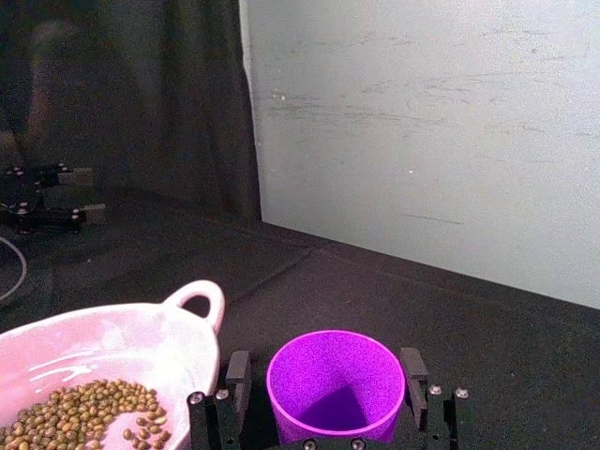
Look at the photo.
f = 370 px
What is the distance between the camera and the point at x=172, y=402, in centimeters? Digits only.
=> 23.9
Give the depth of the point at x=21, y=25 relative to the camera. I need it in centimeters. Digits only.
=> 68.3
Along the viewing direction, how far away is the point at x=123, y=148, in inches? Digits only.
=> 33.1
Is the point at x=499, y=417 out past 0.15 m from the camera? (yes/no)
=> yes
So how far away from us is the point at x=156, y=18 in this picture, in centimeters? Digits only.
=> 79.3
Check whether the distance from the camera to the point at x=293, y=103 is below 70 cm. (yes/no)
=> no
